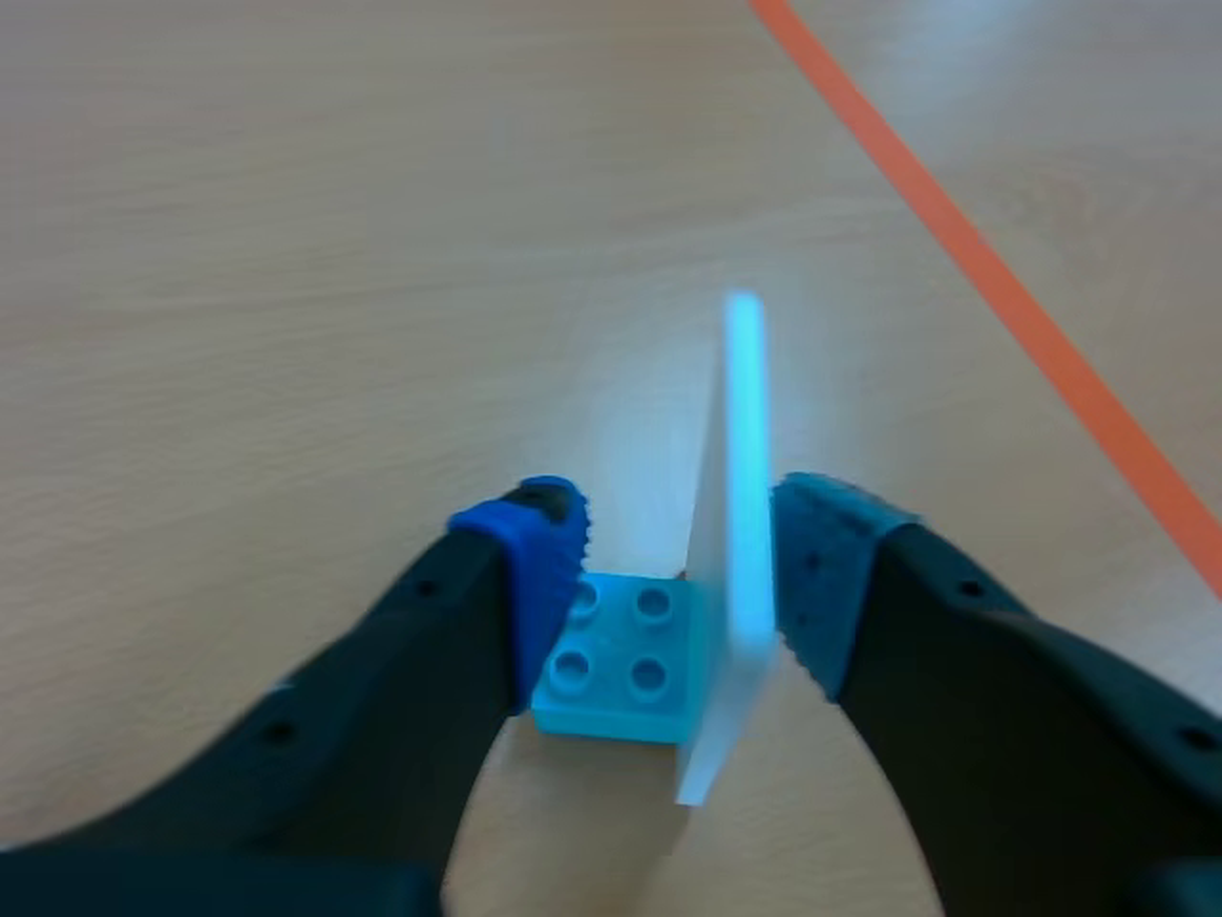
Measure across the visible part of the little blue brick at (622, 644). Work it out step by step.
Real size ≈ 3.8 cm
Endpoints: (613, 740), (629, 575)
Size in the image = √((629 − 613)² + (740 − 575)²) = 166 px
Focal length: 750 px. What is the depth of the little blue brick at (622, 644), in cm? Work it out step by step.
Distance from the camera = focal length × real size / size in the image = 750 × 3.8 / 166 = 17.2 cm
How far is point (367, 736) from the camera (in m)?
0.078
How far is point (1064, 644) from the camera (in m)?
0.084
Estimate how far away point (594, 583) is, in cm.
17.7
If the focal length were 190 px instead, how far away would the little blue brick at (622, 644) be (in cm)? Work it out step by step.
Distance from the camera = focal length × real size / size in the image = 190 × 3.8 / 166 = 4.3 cm
